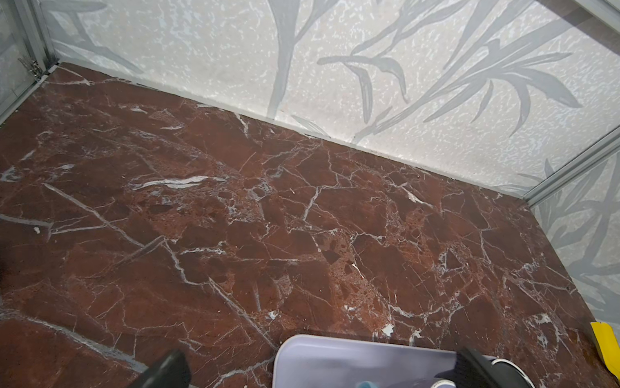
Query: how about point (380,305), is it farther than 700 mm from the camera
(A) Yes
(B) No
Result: B
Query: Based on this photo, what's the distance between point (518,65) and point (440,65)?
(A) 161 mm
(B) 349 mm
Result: A
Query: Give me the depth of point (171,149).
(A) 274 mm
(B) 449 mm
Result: B
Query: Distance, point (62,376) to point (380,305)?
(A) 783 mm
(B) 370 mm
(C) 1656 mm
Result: B
